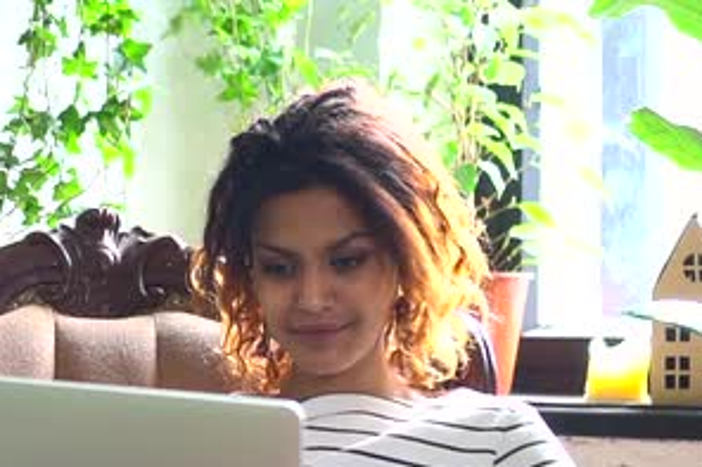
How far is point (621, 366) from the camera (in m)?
2.168
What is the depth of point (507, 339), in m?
2.170
